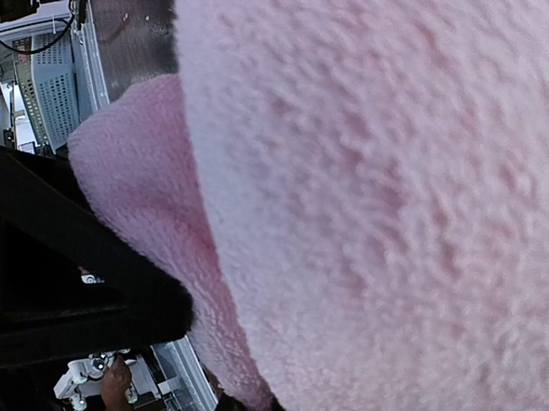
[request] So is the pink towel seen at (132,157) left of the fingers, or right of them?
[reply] left
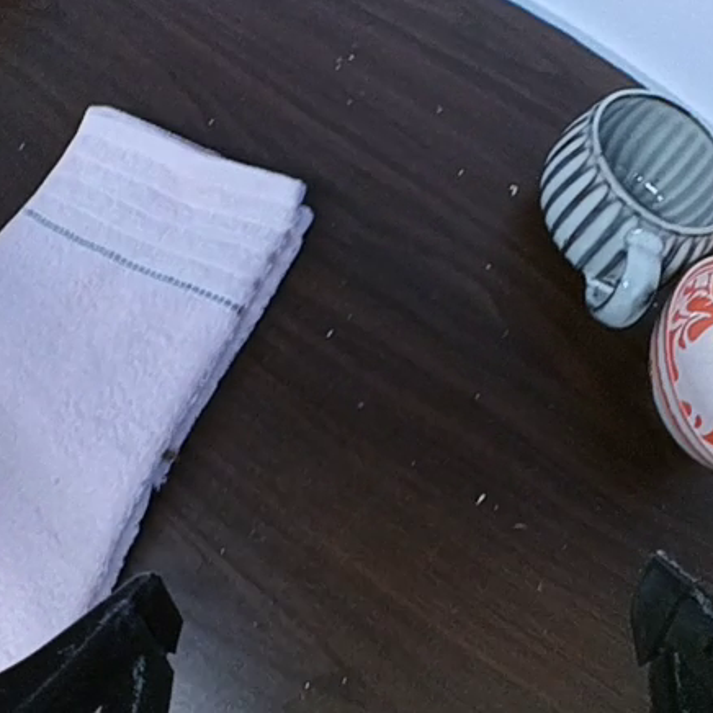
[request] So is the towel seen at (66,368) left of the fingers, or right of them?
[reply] left
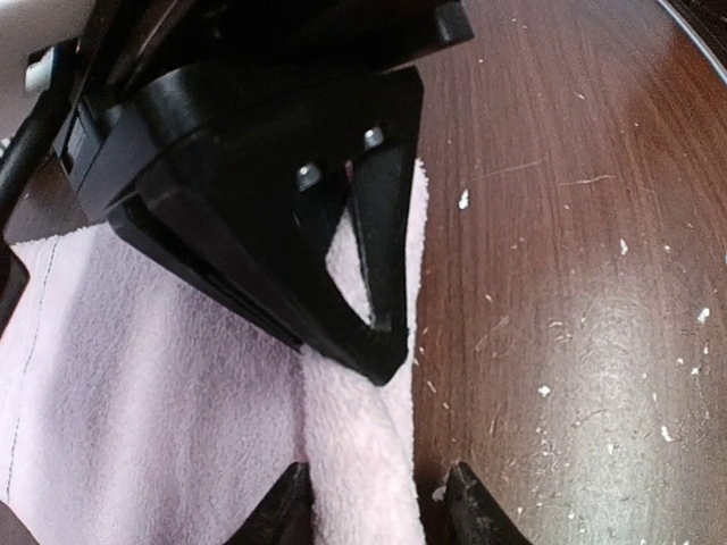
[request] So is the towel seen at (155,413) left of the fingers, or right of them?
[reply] left
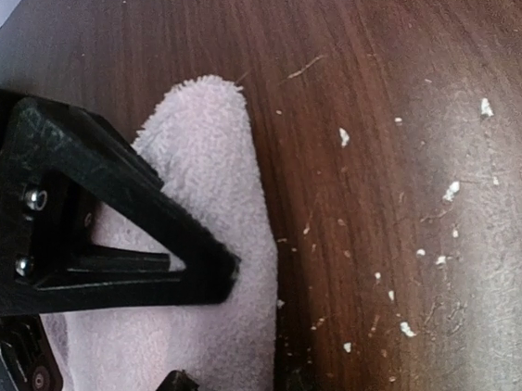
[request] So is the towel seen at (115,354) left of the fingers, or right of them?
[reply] left
